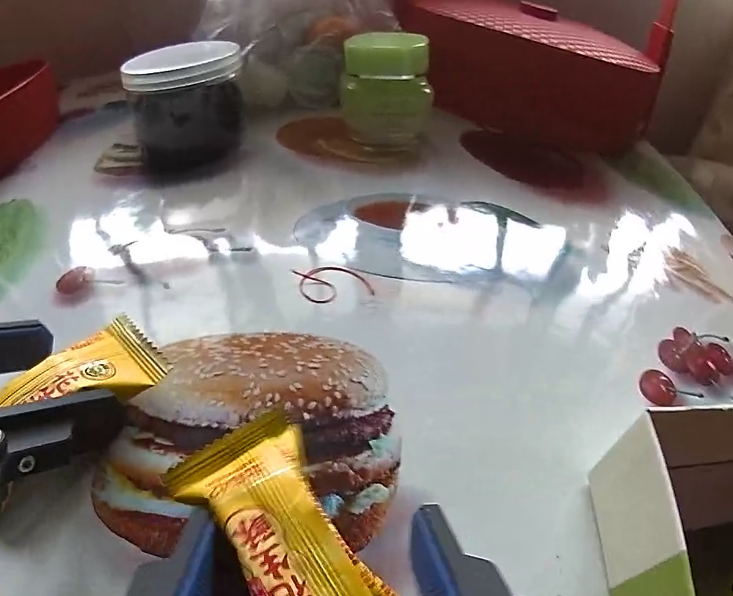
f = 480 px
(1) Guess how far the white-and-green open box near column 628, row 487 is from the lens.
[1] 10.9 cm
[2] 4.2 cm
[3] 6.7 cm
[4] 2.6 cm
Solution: [1] 10.9 cm
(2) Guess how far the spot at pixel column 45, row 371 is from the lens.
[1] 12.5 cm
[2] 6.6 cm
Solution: [1] 12.5 cm
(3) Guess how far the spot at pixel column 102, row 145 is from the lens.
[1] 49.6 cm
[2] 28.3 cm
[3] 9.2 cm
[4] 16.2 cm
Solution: [2] 28.3 cm
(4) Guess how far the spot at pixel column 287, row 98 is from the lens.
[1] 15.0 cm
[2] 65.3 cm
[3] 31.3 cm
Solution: [3] 31.3 cm
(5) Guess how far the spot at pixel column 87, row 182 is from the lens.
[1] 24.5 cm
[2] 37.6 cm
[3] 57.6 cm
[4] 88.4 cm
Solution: [1] 24.5 cm
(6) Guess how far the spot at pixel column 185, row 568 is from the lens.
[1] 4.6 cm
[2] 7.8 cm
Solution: [2] 7.8 cm
